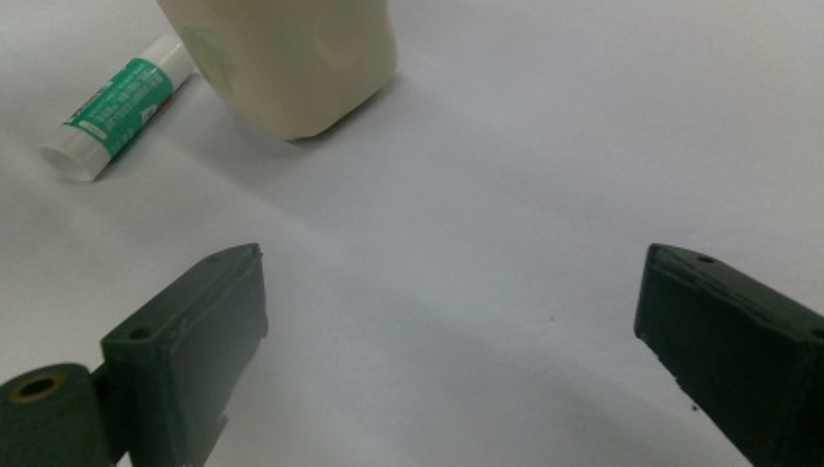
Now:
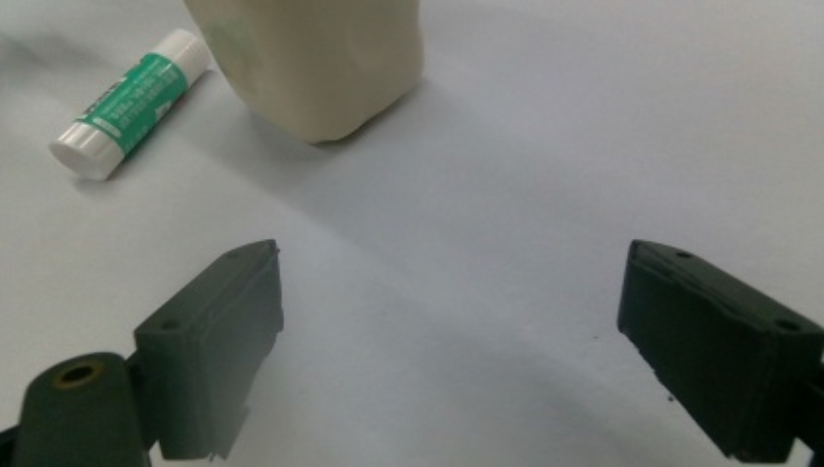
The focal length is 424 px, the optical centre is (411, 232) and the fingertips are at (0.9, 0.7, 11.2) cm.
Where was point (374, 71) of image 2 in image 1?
[344, 68]
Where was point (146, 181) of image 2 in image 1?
[131, 182]
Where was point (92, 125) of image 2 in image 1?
[78, 128]
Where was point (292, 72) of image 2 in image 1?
[263, 72]
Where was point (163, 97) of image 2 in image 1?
[149, 101]
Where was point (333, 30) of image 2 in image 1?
[300, 30]
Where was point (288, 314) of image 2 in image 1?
[272, 319]
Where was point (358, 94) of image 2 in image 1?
[330, 91]
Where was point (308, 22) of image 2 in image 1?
[274, 24]
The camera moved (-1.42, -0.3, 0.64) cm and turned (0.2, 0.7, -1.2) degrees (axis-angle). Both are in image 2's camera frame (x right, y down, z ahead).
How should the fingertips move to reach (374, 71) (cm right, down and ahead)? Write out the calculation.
Match in image 1: (344, 68)
Lens distortion: small
With the camera's turn undone = (344, 68) rotated by (-0.2, -0.7, 1.2) degrees = (342, 68)
Shift in x = 342 - 374 = -32 px
Pixels from centre = 342 - 411 = -69 px
Depth = (focal length × move right - pixels from centre × move ahead) / shift = (424 × (-1.42) - (-69) × 0.64) / (-32) = (-602.08 - (-44.16)) / (-32) = -557.92 / (-32) = 17.4 cm
Right of the camera = (x - centre x) × depth / focal length = (374 - 411) × 17.4 / 424 = -1.5 cm
Down from the camera = (y - centre y) × depth / focal length = (71 - 232) × 17.4 / 424 = -6.6 cm
From the fingertips = (right, down, depth) - fingertips = (-1.5, -6.6, 17.4) - (0.9, 0.7, 11.2) = (-2.4, -7.3, 6.2) cm
Is that point where the fingertips would close? no
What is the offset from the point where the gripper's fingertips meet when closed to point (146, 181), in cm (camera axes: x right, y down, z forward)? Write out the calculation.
Match in image 1: (131, 182)
Lens distortion: small
With the camera's turn undone = (131, 182) rotated by (-0.2, -0.7, 1.2) degrees = (125, 177)
Shift in x = 125 - 146 = -21 px
Pixels from centre = 125 - 411 = -286 px
Depth = (focal length × move right - pixels from centre × move ahead) / shift = (424 × (-1.42) - (-286) × 0.64) / (-21) = (-602.08 - (-183.04)) / (-21) = -419.04 / (-21) = 20.0 cm
Right of the camera = (x - centre x) × depth / focal length = (146 - 411) × 20.0 / 424 = -12.5 cm
Down from the camera = (y - centre y) × depth / focal length = (181 - 232) × 20.0 / 424 = -2.4 cm
From the fingertips = (right, down, depth) - fingertips = (-12.5, -2.4, 20.0) - (0.9, 0.7, 11.2) = (-13.4, -3.1, 8.8) cm
Is that point where the fingertips would close? no
